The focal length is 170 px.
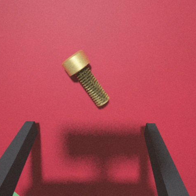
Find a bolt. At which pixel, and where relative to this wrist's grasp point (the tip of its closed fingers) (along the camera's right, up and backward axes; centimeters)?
(85, 76), offset (-0.3, 3.9, 1.1)

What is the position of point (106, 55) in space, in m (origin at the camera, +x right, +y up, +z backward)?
(0.007, 0.033, -0.133)

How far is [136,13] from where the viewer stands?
127 millimetres

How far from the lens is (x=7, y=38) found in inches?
4.90

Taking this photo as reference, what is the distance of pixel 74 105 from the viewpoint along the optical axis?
0.462 ft

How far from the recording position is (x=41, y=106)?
0.139m

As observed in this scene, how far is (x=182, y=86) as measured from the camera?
0.144m

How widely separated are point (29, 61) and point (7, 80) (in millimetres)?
23

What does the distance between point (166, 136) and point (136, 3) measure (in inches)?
4.51

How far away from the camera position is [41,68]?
13.2 cm

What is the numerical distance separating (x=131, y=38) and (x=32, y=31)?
0.244 ft

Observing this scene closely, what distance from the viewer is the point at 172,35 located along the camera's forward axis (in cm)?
13.3

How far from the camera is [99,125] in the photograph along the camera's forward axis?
14.7 cm

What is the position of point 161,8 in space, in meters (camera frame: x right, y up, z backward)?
(0.047, 0.067, -0.127)

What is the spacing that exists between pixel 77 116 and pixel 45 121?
0.090ft
